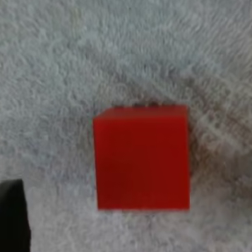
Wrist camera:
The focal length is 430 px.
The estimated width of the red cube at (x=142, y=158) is 3.8cm.
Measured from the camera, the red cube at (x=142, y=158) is 17.0cm away.
